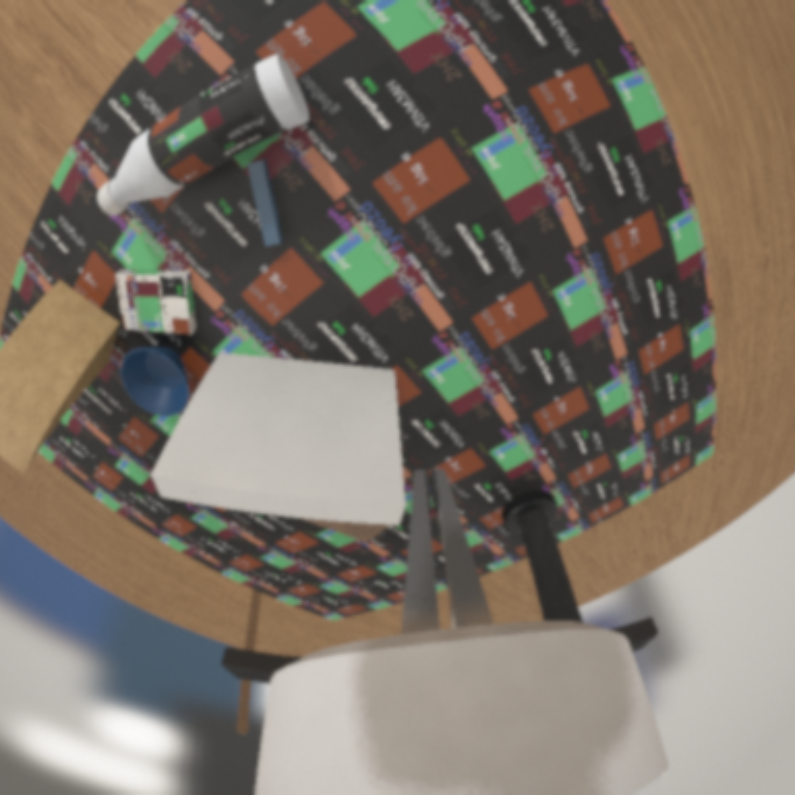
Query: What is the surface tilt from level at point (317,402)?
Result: 90°
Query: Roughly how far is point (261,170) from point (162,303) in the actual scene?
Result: 15.4 centimetres
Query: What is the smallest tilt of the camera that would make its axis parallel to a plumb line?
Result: 38°
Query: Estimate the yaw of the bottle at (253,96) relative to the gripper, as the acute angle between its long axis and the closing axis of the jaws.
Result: 17°
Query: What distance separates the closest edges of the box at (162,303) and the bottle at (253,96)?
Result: 6.3 centimetres
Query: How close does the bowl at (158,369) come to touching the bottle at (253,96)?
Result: 12.7 centimetres
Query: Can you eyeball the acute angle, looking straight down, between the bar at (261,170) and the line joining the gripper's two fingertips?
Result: 85°
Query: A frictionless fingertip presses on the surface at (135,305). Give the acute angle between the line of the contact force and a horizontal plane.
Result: 90°
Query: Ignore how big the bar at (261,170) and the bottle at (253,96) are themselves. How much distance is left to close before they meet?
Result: 1.3 centimetres
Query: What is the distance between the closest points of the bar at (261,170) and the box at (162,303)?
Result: 8.1 centimetres
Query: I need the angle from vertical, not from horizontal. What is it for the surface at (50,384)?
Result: 20°
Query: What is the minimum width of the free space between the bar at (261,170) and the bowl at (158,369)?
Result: 14.1 centimetres
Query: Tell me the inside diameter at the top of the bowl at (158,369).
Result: 8.0 centimetres
